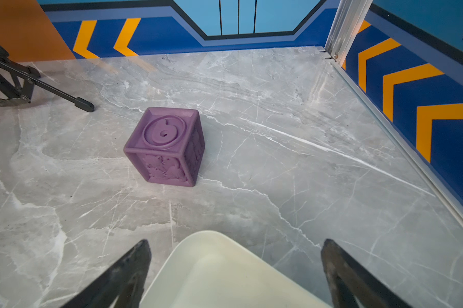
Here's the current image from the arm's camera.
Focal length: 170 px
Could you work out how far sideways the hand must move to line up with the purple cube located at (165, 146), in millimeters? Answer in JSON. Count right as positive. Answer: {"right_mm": -64}
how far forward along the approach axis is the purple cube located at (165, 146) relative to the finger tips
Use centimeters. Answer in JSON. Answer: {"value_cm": 7.6}
